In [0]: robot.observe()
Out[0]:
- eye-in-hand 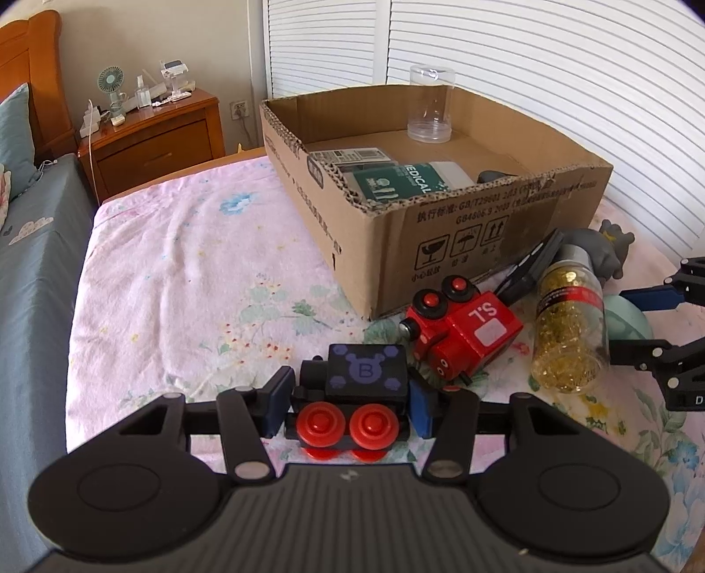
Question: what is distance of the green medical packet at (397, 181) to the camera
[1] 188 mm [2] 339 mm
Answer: 1

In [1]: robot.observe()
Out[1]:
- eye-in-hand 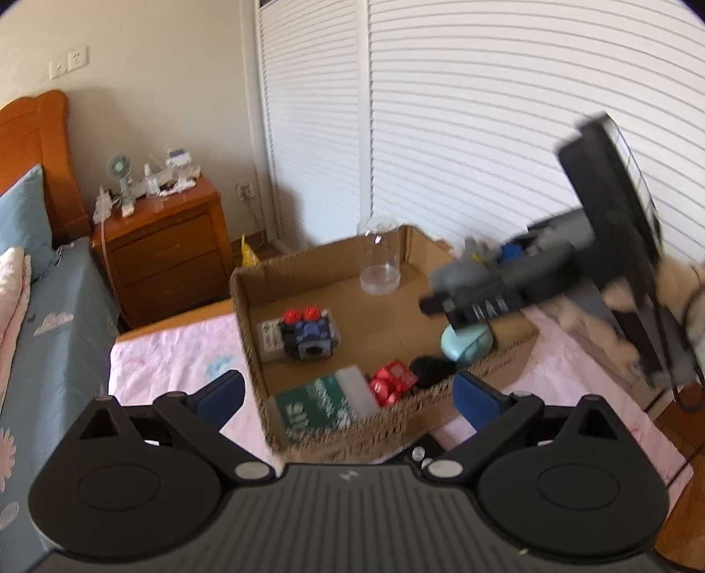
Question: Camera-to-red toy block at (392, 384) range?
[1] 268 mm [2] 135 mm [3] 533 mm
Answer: 1

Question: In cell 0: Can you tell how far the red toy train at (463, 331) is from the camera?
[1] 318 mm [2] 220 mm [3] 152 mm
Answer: 3

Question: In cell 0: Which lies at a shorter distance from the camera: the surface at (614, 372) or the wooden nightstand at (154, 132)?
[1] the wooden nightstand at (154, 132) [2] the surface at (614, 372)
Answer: 2

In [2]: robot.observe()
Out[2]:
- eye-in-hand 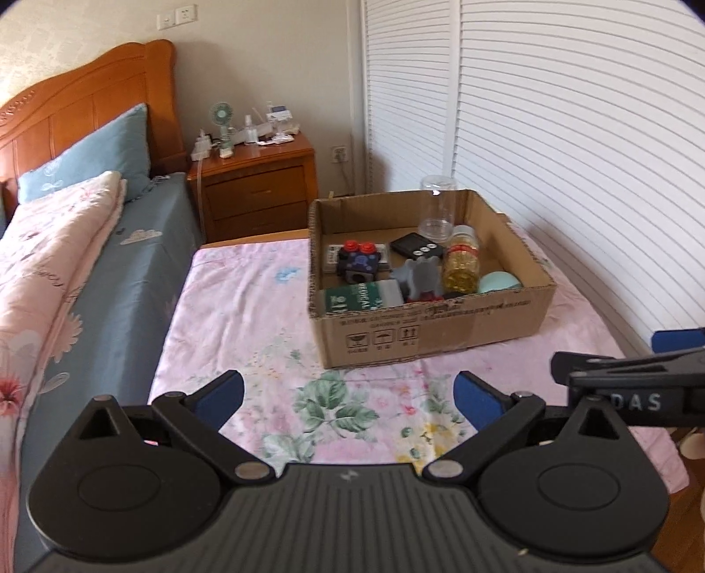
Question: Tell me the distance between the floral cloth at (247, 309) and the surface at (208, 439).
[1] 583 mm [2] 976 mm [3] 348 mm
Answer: 3

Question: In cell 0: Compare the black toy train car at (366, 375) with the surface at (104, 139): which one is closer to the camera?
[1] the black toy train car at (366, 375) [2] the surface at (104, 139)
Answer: 1

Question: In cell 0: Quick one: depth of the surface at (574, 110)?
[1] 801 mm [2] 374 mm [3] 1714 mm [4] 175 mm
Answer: 2

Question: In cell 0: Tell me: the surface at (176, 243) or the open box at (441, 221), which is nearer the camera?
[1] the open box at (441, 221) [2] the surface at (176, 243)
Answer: 1

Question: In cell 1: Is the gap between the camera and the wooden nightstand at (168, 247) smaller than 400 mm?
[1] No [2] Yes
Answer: 1

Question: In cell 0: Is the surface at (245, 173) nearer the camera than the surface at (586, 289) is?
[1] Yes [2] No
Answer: 2

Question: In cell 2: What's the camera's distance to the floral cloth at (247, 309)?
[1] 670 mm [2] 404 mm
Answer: 2

